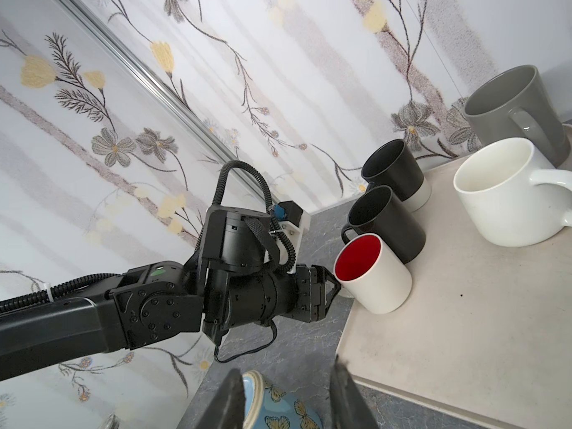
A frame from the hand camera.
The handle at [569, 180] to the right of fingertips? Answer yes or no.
yes
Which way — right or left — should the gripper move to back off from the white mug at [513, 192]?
left
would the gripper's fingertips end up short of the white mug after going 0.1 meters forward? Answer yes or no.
yes
